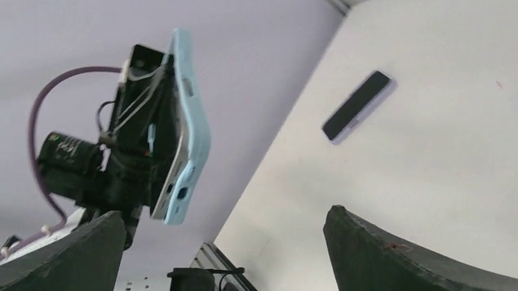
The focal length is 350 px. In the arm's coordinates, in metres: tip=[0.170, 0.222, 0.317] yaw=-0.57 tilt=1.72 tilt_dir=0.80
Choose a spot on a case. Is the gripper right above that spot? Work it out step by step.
Case: pixel (192, 136)
Spot straight below the gripper: below the picture
Gap right in the picture ≈ -0.004 m
Gap up in the picture ≈ 0.050 m
Picture right, in the arm's axes = (cos(yaw), sin(yaw)) = (cos(-0.57), sin(-0.57)) = (0.842, -0.540)
Picture up, in the arm's axes = (-sin(yaw), cos(yaw)) = (0.540, 0.842)
Move = gap right × picture right + gap up × picture up = -0.004 × (0.842, -0.540) + 0.050 × (0.540, 0.842) = (0.024, 0.044) m
Target = tip + move = (0.170, 0.222) + (0.024, 0.044) = (0.194, 0.266) m
Length of the move = √(0.024² + 0.044²) = 0.050 m
Lined up (within 0.02 m)? 0.050 ≥ 0.02, so no
